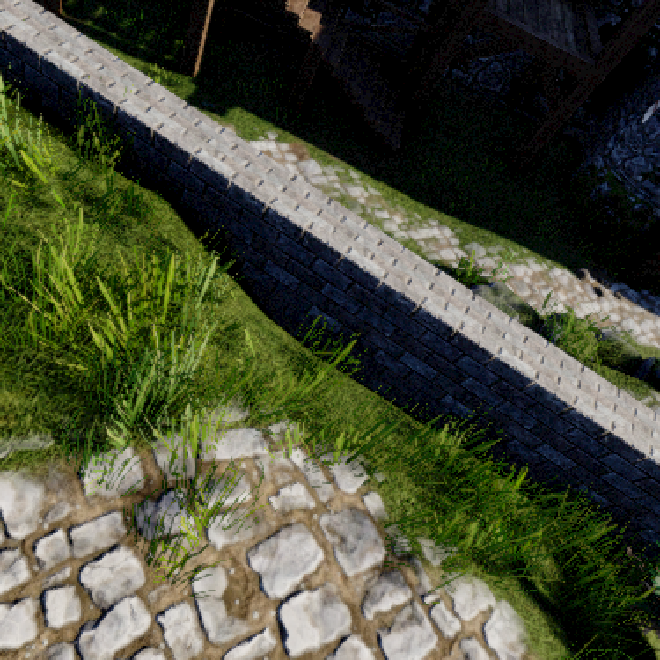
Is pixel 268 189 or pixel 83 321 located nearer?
pixel 83 321

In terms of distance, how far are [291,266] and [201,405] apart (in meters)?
1.87

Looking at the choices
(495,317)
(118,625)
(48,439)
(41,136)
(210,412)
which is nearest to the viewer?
(118,625)

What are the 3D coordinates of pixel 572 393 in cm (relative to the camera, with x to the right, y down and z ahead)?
(200, 53, 487)

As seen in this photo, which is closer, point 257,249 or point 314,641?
point 314,641

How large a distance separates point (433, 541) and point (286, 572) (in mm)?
1133

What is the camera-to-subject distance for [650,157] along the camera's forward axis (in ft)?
44.6

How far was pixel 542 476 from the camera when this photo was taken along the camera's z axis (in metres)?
5.58

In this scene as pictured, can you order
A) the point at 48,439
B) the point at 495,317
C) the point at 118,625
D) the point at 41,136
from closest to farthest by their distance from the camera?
the point at 118,625 < the point at 48,439 < the point at 41,136 < the point at 495,317

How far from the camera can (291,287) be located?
5.20 m

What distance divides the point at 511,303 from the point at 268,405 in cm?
778

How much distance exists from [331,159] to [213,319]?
877cm

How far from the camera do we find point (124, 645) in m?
2.66

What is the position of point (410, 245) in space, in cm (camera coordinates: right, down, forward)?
(160, -172, 1169)

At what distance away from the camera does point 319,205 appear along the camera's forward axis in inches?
191

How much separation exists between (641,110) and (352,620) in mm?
15742

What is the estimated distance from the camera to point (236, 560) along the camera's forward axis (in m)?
3.08

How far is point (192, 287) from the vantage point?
383 cm

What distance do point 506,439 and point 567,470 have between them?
0.61 m

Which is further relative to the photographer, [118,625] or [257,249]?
[257,249]

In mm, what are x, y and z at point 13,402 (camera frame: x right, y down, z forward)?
(-1775, 405, 3012)

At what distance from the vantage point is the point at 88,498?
2917 millimetres

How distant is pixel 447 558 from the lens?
3569mm
